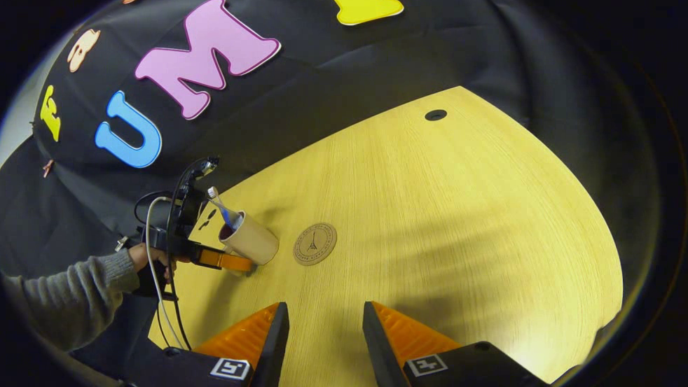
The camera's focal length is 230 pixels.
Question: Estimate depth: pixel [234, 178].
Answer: roughly 783 mm

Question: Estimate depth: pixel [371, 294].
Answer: roughly 241 mm

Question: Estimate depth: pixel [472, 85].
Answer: roughly 475 mm

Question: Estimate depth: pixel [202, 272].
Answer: roughly 504 mm

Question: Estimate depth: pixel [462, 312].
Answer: roughly 170 mm

